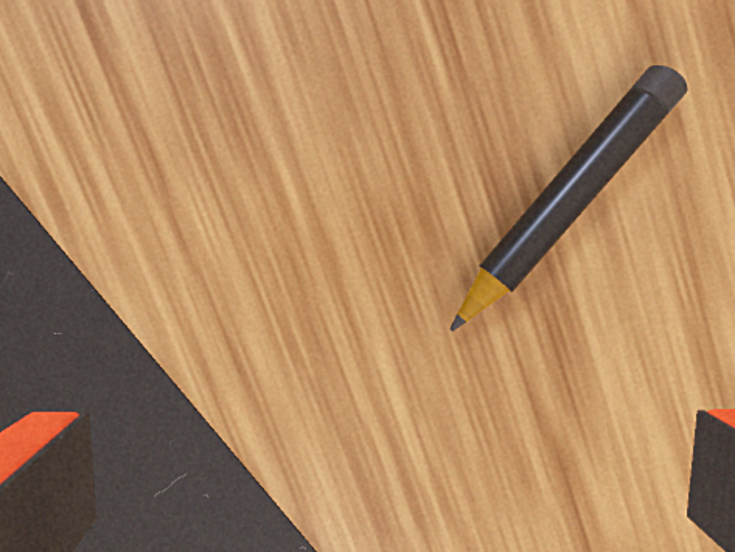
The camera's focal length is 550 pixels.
What distance separates the surface at (603, 146) from the camera?
=> 18.2 centimeters or so.
Camera distance of the marker at (574, 187)?
=> 18.3 centimeters, roughly.
Where along the depth axis is the surface at (120, 28), counting from the camera?
=> 18.4 centimeters.
